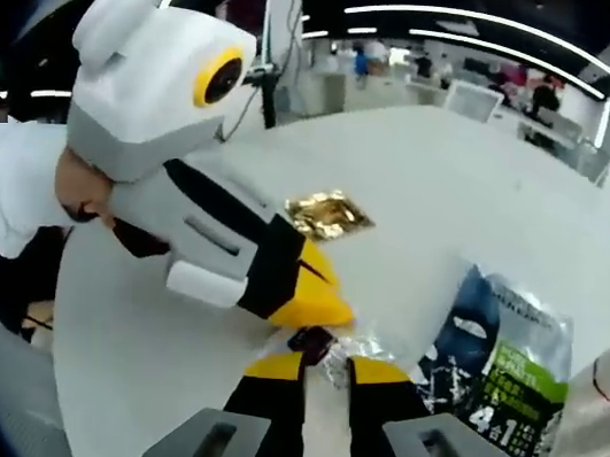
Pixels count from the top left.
- Find the distance between the spot at (345, 240) and the camera. [centimeters] A rough figure will do.
- 19 cm
- Depth estimate for the spot at (368, 59), please. [centimeters] A rough figure will do.
- 216 cm
- Say the depth of the spot at (478, 97). [centimeters] A rough figure will do.
- 111 cm
- If I'm looking through this camera, how far away is the spot at (417, 370)? [centimeters] A rough figure will do.
- 10 cm
- what is distance of the spot at (308, 69) to the camera
[centimeters] A rough figure will do.
- 276 cm
